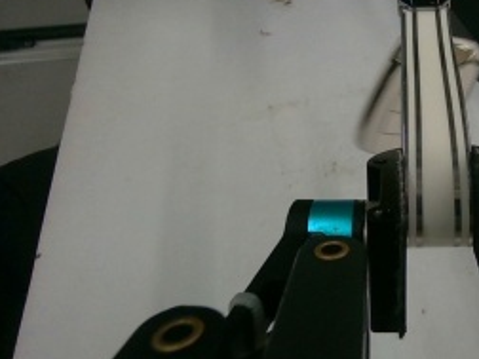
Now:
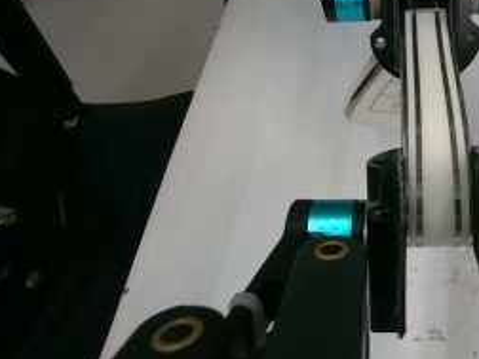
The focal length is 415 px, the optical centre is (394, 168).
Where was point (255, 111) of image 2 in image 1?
[134, 96]
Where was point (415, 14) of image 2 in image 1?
moved
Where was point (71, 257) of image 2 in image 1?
out of view
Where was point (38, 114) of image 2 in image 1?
out of view
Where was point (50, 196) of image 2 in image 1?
out of view
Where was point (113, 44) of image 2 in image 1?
out of view
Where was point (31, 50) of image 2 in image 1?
out of view
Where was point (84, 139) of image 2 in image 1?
out of view
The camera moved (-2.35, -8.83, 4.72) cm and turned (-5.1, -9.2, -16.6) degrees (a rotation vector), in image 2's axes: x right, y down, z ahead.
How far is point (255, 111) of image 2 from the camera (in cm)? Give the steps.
Same point in image 1: (134, 96)
Lens distortion: small
With the camera's turn undone = (134, 96) rotated by (5.1, 9.2, 16.6) degrees = (247, 6)
Shift in y = 6 - 111 = -105 px
Pixels from centre = 6 - 168 = -162 px
Depth = (focal length * move down - pixels from centre * move ahead) / shift = (415 * (-8.83) - (-162) * 4.72) / (-105) = (-3664.45 - (-764.64)) / (-105) = -2899.81 / (-105) = 27.6 cm
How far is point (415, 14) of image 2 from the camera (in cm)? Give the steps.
Same point in image 1: it moved, so can't triangulate
Estimated depth ≈ 11.6 cm
